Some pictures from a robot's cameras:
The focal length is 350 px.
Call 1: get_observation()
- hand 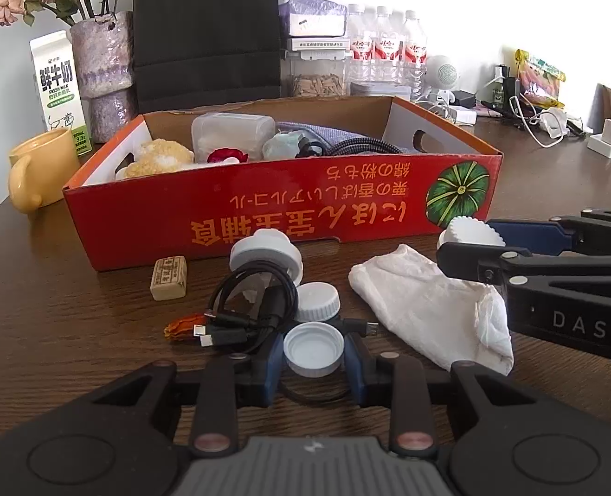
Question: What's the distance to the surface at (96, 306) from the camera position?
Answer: Approx. 203mm.

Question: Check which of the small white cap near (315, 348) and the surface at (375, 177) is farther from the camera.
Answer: The surface at (375, 177).

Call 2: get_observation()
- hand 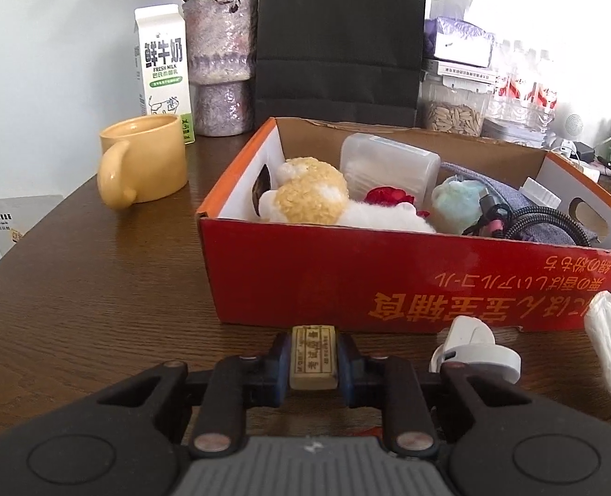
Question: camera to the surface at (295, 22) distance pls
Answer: Approx. 442mm.

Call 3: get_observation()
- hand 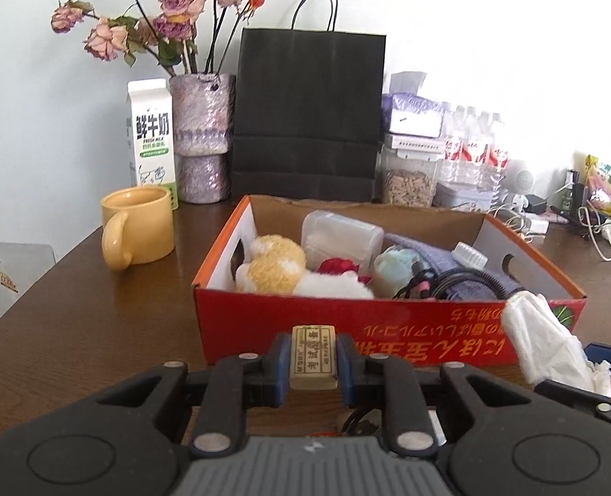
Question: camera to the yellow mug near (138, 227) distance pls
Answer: Approx. 376mm.

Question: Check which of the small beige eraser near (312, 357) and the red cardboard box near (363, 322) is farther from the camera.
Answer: The red cardboard box.

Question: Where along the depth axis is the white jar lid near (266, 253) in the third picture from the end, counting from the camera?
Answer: Approx. 179mm.

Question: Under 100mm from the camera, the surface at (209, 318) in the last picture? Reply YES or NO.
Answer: NO.

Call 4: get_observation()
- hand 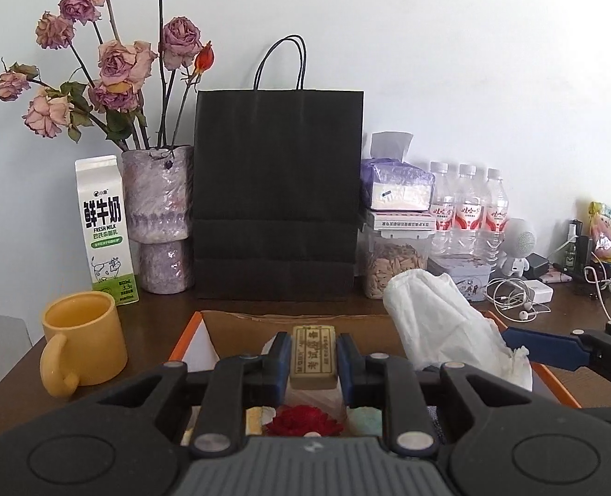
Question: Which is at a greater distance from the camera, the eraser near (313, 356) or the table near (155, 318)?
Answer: The table.

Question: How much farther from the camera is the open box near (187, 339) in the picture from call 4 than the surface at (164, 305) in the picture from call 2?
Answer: 91mm.

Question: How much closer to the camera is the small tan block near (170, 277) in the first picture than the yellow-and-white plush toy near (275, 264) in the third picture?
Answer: 75mm.

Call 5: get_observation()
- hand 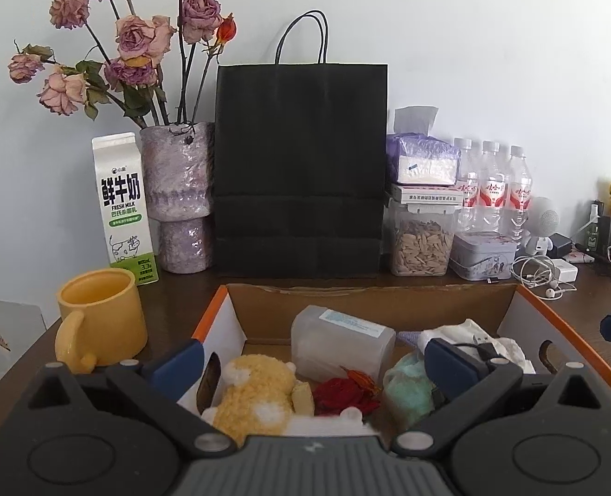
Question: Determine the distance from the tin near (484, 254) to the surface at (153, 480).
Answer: Approx. 557mm.

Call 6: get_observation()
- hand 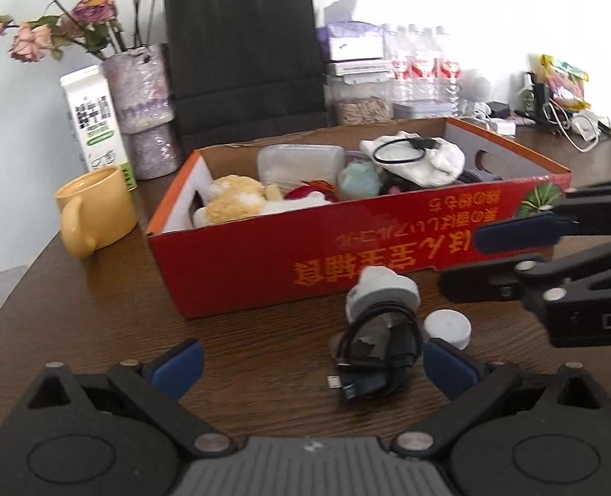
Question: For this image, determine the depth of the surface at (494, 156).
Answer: Approx. 329mm.

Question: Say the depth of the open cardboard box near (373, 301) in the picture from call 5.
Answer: Approx. 342mm.

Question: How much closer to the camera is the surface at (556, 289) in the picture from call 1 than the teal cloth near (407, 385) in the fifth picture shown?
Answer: 145mm.

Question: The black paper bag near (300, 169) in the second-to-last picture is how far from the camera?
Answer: Approx. 494mm.

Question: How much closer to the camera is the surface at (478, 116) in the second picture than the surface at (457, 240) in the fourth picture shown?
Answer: 112mm.

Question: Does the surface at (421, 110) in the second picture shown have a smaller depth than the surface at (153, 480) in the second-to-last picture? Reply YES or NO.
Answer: NO.

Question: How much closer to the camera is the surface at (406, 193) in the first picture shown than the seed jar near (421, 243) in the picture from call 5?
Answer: 278mm.

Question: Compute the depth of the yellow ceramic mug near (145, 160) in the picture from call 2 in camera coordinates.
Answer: Approx. 312mm.

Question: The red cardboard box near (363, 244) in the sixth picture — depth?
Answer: Approx. 221mm.

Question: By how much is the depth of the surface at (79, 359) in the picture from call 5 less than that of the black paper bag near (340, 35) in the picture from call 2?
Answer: 186mm.

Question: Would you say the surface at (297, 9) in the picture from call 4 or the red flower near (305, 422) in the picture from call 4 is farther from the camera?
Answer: The surface at (297, 9) in the picture from call 4.

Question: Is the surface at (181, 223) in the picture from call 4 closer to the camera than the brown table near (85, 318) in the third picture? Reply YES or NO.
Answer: NO.

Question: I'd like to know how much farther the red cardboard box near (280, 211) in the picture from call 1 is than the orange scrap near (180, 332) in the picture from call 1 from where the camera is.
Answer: Approx. 53mm.

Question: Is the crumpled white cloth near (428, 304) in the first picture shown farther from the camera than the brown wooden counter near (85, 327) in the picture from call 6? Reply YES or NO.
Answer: NO.

